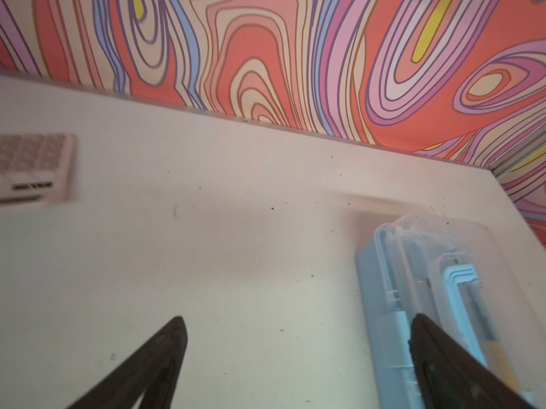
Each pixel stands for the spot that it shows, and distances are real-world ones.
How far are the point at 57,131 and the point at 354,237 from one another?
1.591 ft

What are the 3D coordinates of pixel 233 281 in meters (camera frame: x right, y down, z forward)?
(-0.049, 0.094, 0.308)

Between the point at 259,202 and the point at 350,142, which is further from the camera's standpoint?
the point at 350,142

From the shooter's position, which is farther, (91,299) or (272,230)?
(272,230)

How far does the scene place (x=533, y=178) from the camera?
55.6cm

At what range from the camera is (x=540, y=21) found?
0.366 m

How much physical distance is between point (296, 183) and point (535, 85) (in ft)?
1.943

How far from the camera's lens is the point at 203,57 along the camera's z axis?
421 mm

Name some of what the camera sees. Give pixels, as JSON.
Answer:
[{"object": "pink-white calculator", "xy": [20, 169]}, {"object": "case", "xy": [463, 283]}]

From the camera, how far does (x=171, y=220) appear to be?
336mm

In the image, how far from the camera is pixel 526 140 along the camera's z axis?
0.557 metres

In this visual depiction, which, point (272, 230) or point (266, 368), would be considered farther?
point (272, 230)

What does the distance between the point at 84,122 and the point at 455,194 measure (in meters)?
0.756

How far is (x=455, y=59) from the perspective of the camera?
41.7cm

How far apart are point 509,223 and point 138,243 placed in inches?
30.31

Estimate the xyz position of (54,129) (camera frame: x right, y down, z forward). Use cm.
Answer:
(-32.1, -10.4, 37.5)

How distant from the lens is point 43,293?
26.6 cm

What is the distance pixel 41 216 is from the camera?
0.306 meters
